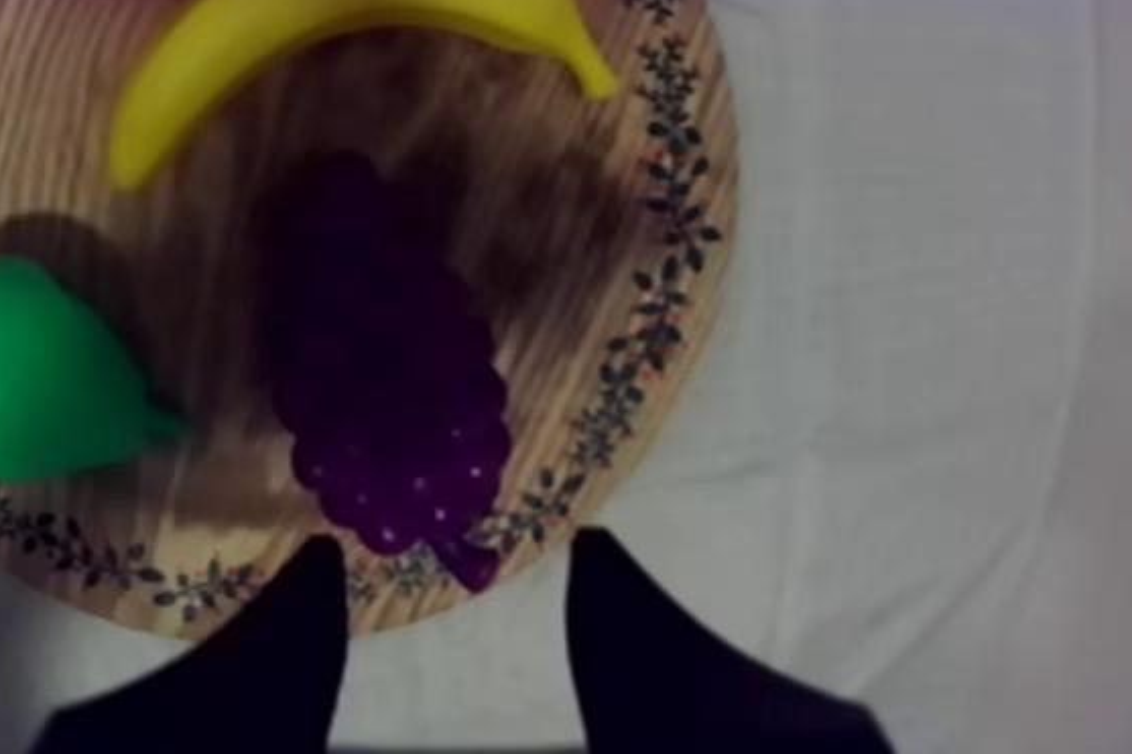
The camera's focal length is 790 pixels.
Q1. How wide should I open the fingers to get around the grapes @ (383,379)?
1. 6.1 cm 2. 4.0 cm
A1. 1

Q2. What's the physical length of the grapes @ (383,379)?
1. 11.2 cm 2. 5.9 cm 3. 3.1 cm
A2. 1

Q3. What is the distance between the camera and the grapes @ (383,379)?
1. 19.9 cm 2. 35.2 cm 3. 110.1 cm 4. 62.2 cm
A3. 1

